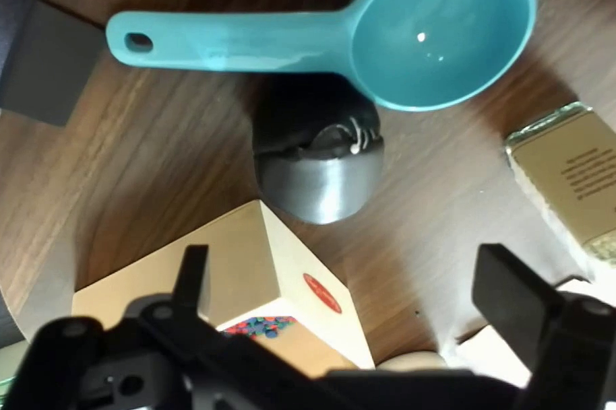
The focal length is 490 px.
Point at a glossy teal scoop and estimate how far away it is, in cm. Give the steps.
Pixel: (424, 40)
Opposite edges: (106, 31), (531, 31)
Size in the image = 531 - 106 = 425 px
Real size ≈ 14.5 cm
Depth = focal length · real size / size in the image = 490 · 14.5 / 425 = 16.7 cm
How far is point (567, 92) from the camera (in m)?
0.244
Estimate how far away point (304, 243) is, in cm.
30.4
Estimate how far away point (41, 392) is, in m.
0.088
